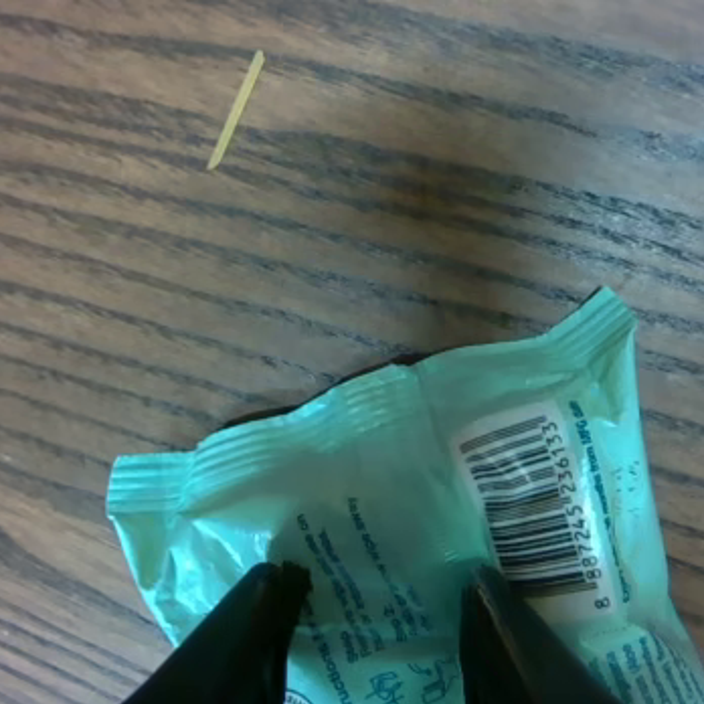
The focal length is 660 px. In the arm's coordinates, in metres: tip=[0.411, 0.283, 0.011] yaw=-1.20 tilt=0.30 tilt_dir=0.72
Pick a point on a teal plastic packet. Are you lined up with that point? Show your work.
Teal plastic packet: pixel (458, 464)
Going straight down, the gripper lands at: (373, 599)
Error right in the picture ≈ 0.011 m
Error up in the picture ≈ 0.020 m
Picture right, in the arm's axes = (cos(yaw), sin(yaw)) = (cos(-1.20), sin(-1.20)) = (0.362, -0.932)
Picture up, in the arm's axes = (-sin(yaw), cos(yaw)) = (0.932, 0.362)
Move = error right × picture right + error up × picture up = 0.011 × (0.362, -0.932) + 0.020 × (0.932, 0.362) = (0.023, -0.003) m
New position = tip + move = (0.411, 0.283) + (0.023, -0.003) = (0.434, 0.280) m
Length of the move = √(0.023² + (-0.003)²) = 0.023 m
Lined up (within 0.02 m)? 0.023 ≥ 0.02, so no
